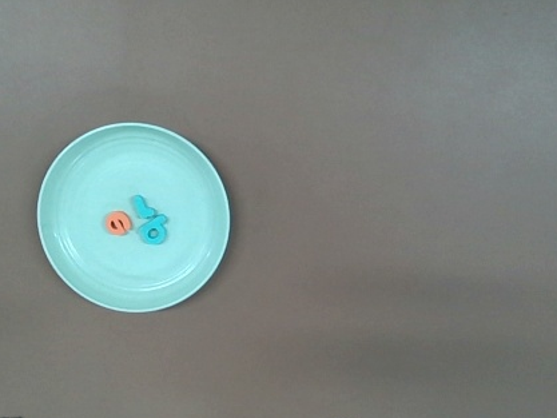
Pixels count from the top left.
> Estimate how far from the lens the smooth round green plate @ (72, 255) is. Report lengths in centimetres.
Its depth is about 55.5 cm.
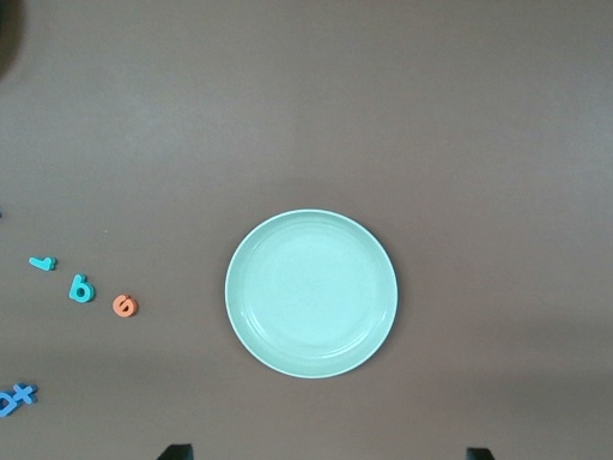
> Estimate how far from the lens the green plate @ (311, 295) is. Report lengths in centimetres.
Its depth is about 55.3 cm.
